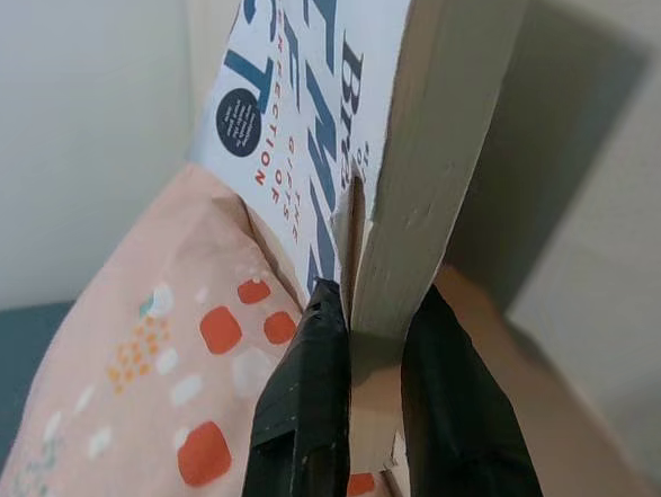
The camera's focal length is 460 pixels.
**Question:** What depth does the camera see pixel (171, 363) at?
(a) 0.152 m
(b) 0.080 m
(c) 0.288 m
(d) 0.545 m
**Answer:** (c)

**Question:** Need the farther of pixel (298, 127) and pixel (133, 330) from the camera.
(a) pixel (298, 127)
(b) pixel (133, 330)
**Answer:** (b)

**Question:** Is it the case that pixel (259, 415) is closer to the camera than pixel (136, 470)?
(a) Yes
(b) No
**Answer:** (a)

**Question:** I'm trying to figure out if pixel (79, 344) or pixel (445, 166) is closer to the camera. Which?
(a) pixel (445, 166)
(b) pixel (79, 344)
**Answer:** (a)

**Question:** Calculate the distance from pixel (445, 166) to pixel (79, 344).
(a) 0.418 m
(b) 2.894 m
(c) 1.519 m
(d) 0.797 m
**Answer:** (a)

